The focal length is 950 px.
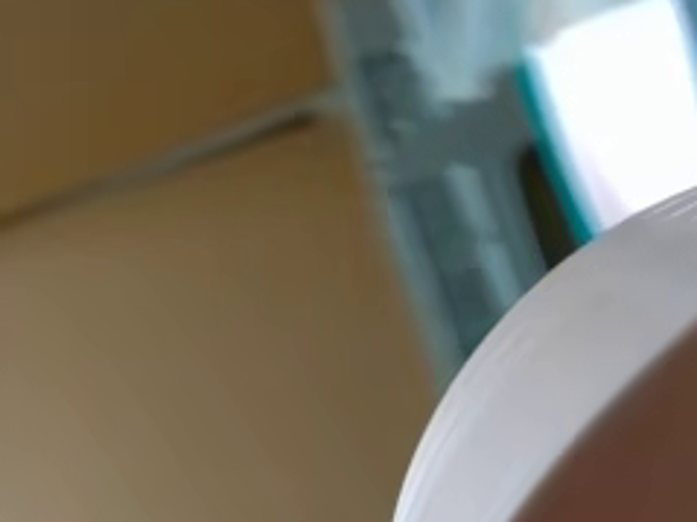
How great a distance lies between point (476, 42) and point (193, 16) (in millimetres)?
690

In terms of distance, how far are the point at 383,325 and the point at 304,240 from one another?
131 millimetres

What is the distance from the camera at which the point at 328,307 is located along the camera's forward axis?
105.4 centimetres

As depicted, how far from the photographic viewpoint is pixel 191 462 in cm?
102.8

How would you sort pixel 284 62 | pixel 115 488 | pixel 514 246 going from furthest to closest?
pixel 115 488 → pixel 284 62 → pixel 514 246

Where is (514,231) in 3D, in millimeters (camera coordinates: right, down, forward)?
(101, -17, 574)

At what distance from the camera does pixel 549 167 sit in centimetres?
53.3

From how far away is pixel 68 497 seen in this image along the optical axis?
3.371 ft

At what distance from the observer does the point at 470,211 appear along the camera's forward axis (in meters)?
0.581

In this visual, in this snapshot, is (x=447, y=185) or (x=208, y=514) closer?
(x=447, y=185)

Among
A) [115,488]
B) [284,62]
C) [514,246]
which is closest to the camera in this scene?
[514,246]

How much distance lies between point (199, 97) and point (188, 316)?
248mm

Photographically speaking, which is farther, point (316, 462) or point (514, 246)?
point (316, 462)

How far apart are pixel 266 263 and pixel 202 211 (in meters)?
0.097

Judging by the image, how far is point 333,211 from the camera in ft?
3.532

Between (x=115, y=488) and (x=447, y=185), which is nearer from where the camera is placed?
(x=447, y=185)

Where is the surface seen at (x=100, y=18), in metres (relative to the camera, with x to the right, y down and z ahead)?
(-0.203, -0.198, 0.801)

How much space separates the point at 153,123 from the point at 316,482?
41.4 centimetres

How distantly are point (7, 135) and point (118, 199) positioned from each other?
19.7cm

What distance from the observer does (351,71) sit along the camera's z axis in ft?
2.036

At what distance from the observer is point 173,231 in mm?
1088

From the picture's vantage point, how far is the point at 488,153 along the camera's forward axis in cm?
59.1

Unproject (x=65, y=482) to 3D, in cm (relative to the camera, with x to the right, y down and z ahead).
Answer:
(-30.9, 24.3, 103.1)
